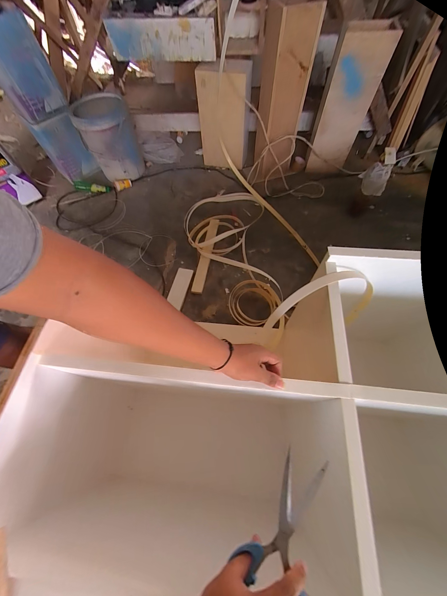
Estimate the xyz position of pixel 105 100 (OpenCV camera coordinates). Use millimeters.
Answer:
(-727, -1220, 1421)

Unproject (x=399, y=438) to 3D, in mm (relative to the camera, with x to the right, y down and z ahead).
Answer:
(568, 453, 750)

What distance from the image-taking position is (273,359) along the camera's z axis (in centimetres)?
40.6

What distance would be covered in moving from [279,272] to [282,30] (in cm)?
99.5

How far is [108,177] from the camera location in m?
1.535

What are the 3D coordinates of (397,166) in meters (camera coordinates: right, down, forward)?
(1.168, -0.884, 1.567)

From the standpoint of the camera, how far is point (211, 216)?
4.449 feet

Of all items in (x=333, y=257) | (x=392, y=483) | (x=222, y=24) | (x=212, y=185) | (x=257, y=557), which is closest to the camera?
(x=257, y=557)

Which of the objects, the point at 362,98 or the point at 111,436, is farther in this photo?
the point at 362,98

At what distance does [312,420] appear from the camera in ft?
2.488

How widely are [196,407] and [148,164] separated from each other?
158.4 centimetres

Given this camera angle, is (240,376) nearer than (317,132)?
Yes

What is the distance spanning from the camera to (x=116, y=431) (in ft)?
2.625

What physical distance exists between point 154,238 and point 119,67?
1856 mm

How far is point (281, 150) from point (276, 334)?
1.120 meters

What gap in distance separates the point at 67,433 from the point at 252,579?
0.721m

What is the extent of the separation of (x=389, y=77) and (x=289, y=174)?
0.661 m

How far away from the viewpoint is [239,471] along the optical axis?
2.508 feet

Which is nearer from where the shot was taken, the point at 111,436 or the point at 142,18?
the point at 111,436

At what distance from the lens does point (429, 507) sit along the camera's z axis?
0.624 metres

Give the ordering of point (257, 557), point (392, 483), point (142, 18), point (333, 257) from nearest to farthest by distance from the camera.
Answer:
point (257, 557), point (333, 257), point (392, 483), point (142, 18)

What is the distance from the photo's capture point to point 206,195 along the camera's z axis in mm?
1393

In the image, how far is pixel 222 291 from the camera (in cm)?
112.5
